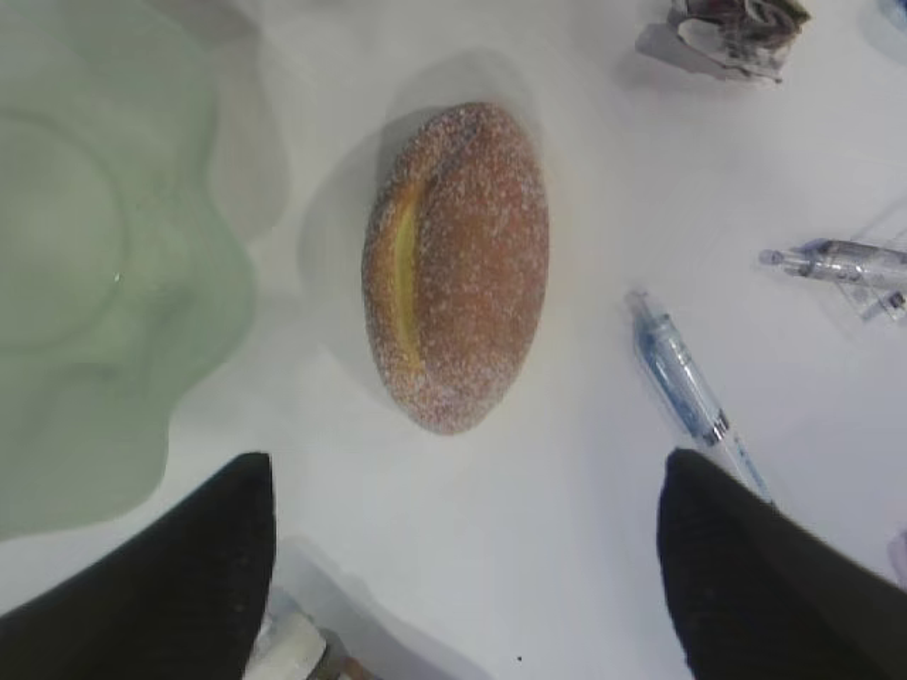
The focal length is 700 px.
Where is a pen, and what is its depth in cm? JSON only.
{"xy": [659, 343], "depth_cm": 26.8}
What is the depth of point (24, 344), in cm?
28.0
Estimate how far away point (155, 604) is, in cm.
7.5
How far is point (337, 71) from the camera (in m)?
0.27
